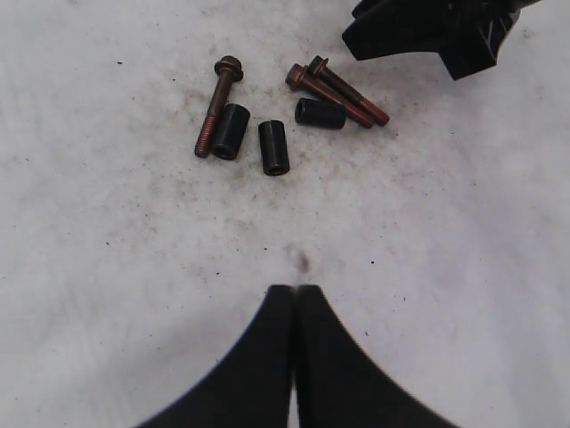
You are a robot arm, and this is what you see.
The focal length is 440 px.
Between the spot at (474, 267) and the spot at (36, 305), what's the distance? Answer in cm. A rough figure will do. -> 28 centimetres
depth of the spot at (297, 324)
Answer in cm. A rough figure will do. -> 10 centimetres
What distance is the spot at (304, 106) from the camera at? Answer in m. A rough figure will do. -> 0.31 metres
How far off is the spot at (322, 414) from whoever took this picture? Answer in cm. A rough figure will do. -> 6 centimetres
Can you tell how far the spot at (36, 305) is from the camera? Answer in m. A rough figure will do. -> 0.22 metres
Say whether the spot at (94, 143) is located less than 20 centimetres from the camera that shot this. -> Nope
